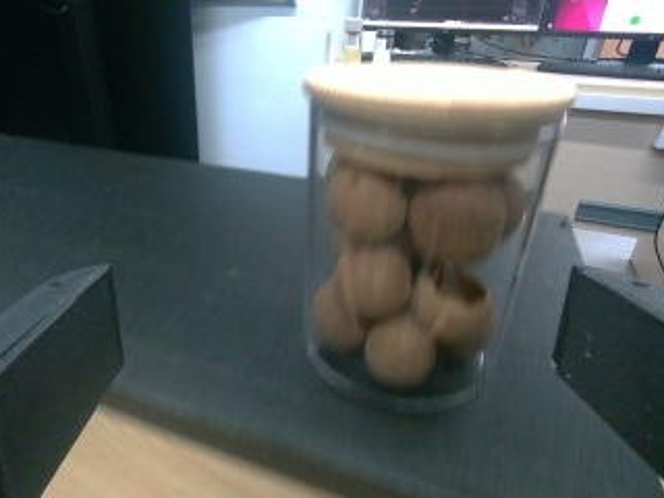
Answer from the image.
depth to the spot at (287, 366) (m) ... 0.15
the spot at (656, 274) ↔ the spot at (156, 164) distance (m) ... 1.54
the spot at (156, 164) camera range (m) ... 0.33
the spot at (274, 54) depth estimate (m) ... 1.42
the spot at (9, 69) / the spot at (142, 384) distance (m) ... 1.50
